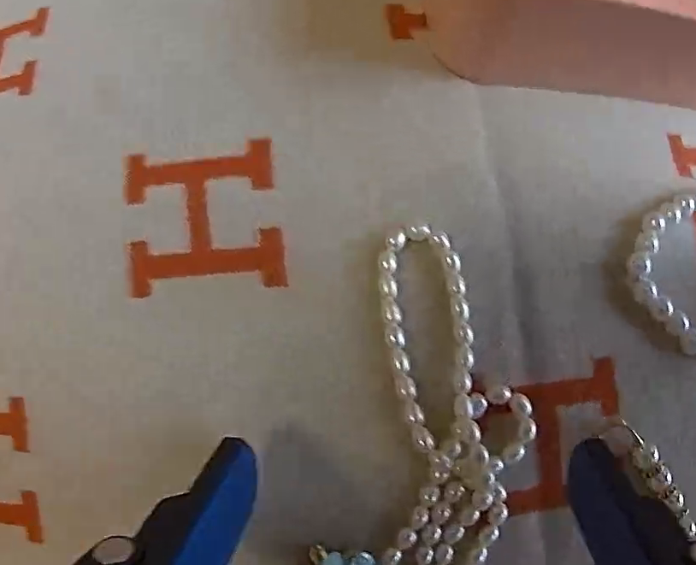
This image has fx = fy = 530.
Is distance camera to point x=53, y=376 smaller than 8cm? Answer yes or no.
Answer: no
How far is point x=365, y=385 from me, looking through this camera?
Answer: roughly 13.1cm
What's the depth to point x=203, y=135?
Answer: roughly 14.7cm
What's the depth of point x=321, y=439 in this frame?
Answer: roughly 12.9cm
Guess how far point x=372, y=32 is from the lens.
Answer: roughly 15.3cm
